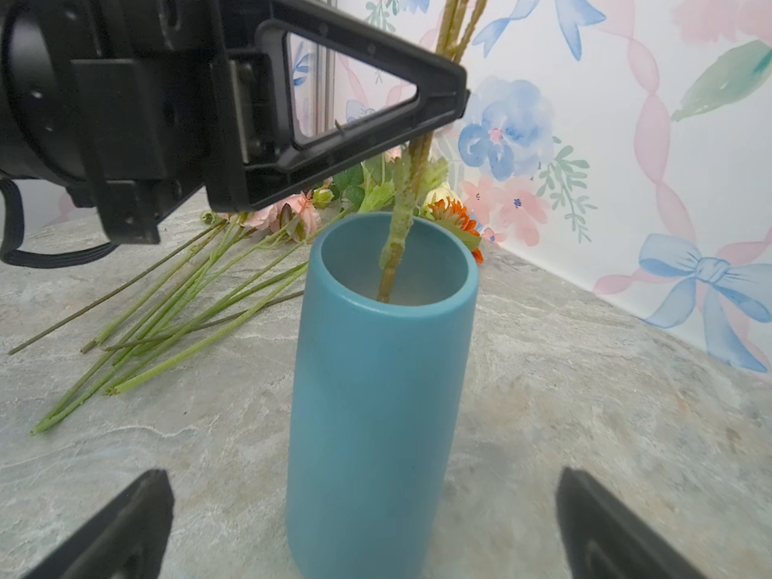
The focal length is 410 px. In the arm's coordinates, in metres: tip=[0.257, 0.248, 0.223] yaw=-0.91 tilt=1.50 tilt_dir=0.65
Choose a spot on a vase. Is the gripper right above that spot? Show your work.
Vase: pixel (382, 401)
Going straight down, the gripper lands: below the image
Gap right in the image ≈ 0.013 m
Gap up in the image ≈ 0.057 m
Image right, in the arm's axes = (cos(yaw), sin(yaw)) = (cos(-0.91), sin(-0.91)) = (0.614, -0.790)
Image up, in the arm's axes = (-sin(yaw), cos(yaw)) = (0.790, 0.614)
Move = gap right · image right + gap up · image up = 0.013 · (0.614, -0.790) + 0.057 · (0.790, 0.614) = (0.053, 0.025) m
Target = tip + move = (0.257, 0.248) + (0.053, 0.025) = (0.310, 0.273) m
Length of the move = √(0.053² + 0.025²) = 0.059 m
Lined up (within 0.02 m)? 0.059 ≥ 0.02, so no
